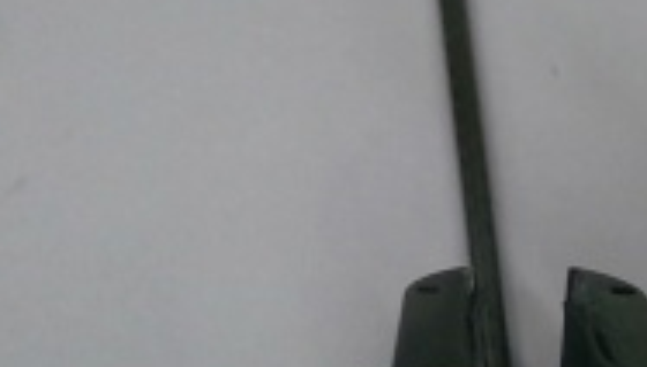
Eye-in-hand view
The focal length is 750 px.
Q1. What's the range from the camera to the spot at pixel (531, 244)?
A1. 12.6 centimetres

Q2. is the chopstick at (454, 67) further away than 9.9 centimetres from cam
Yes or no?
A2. yes

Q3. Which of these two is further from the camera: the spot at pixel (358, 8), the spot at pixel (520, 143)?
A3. the spot at pixel (358, 8)

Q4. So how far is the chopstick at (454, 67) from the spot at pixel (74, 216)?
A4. 7.8 centimetres

